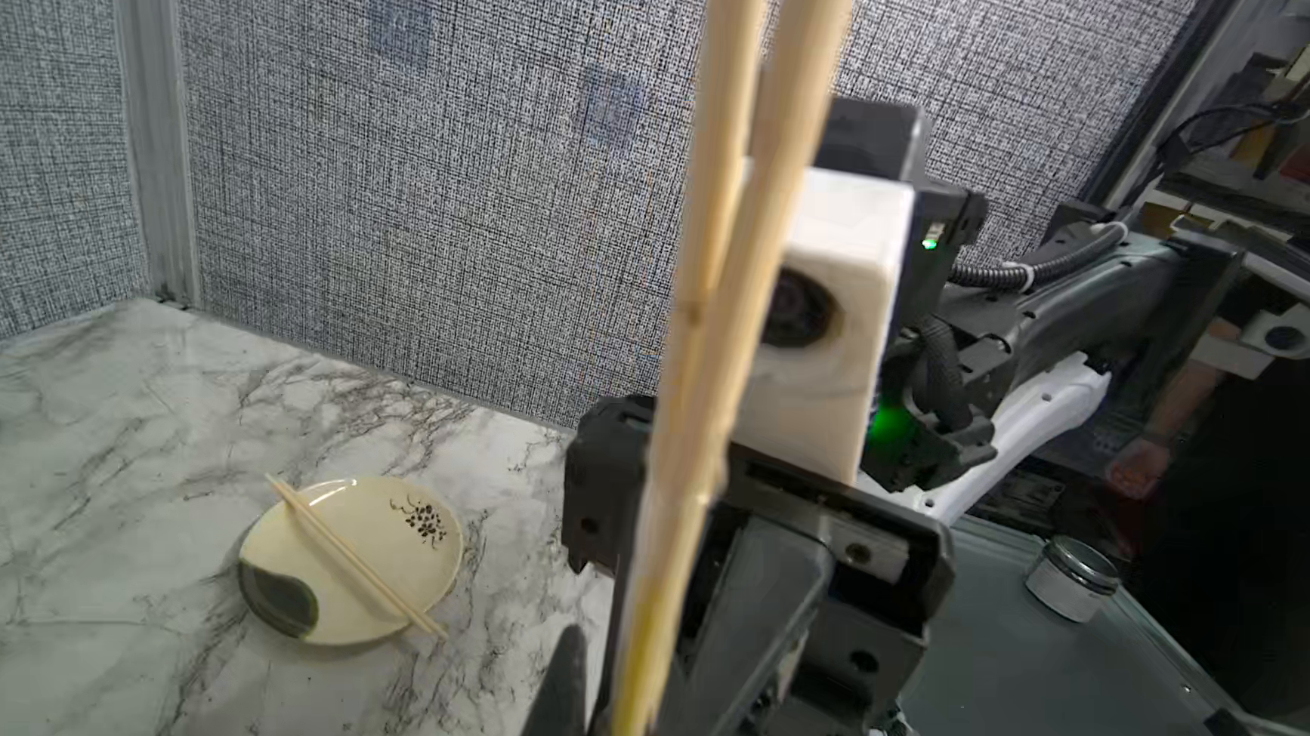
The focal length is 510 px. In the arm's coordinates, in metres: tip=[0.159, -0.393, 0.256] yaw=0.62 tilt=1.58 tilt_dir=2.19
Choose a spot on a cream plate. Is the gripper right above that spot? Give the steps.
Cream plate: at (307, 592)
Where the gripper would land: below the picture
Gap right in the picture ≈ -0.141 m
Gap up in the picture ≈ 0.177 m
Picture right, in the arm's axes = (cos(yaw), sin(yaw)) = (cos(0.62), sin(0.62)) = (0.814, 0.581)
Picture up, in the arm's axes = (-sin(yaw), cos(yaw)) = (-0.581, 0.814)
Move = gap right · picture right + gap up · picture up = -0.141 · (0.814, 0.581) + 0.177 · (-0.581, 0.814) = (-0.218, 0.062) m
New position = tip + move = (0.159, -0.393) + (-0.218, 0.062) = (-0.059, -0.331) m
Distance to move = √((-0.218)² + 0.062²) = 0.227 m
Lined up (within 0.02 m)? 0.227 ≥ 0.02, so no
